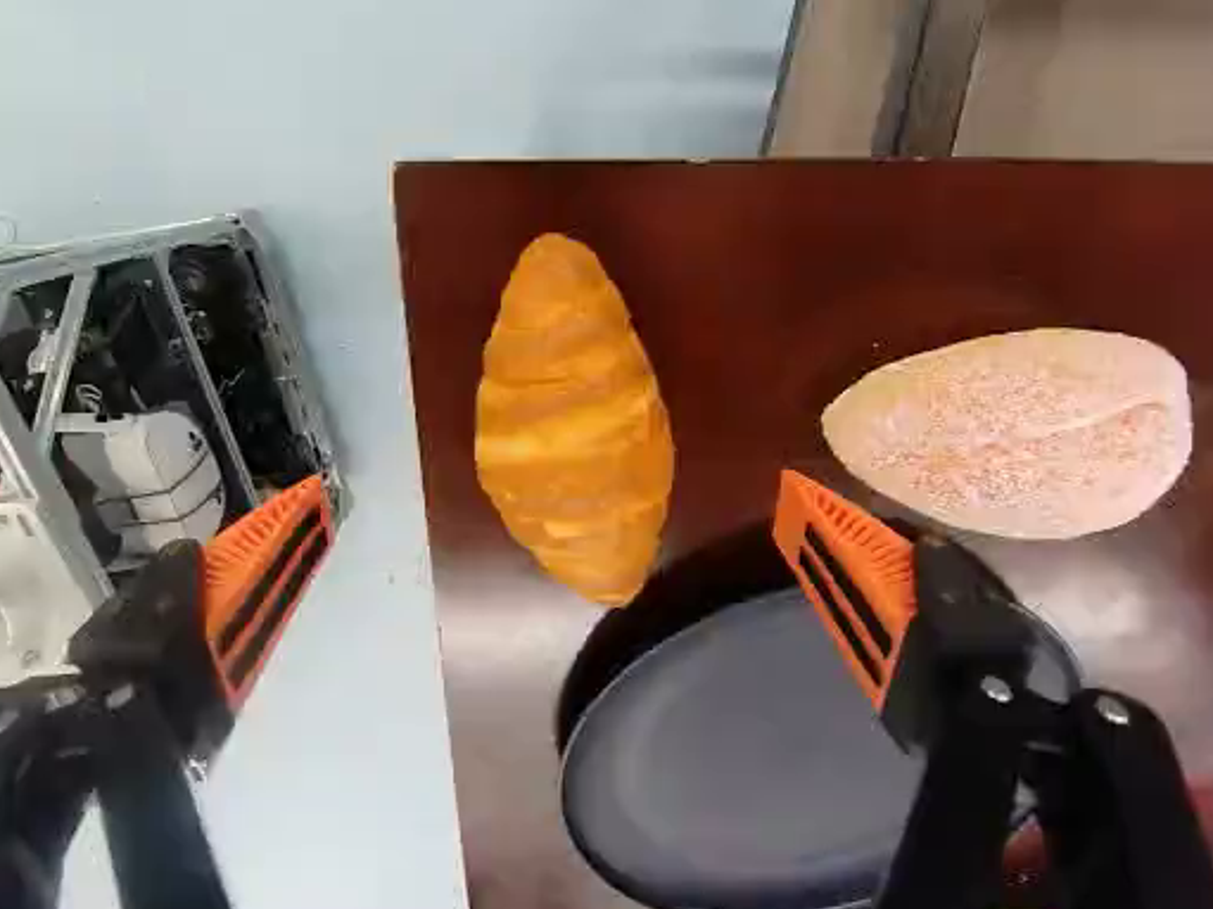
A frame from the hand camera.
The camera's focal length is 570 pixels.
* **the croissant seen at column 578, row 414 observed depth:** 172 millimeters
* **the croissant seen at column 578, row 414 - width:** 63 millimeters
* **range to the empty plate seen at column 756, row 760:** 285 millimeters
